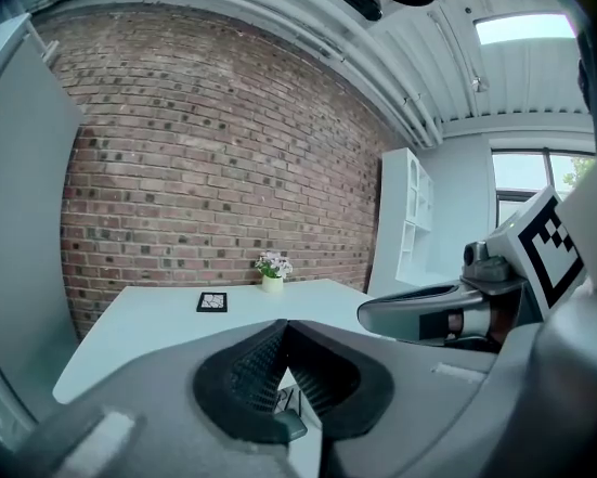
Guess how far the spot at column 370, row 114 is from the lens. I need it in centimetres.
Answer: 133.7 centimeters.
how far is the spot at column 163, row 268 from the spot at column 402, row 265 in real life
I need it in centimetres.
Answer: 170.7 centimeters.
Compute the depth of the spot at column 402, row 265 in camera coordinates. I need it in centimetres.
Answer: 133.2 centimeters.
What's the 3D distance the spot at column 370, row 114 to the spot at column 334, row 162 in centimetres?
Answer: 85.0 centimeters.
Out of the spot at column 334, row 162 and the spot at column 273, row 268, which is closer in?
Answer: The spot at column 273, row 268.
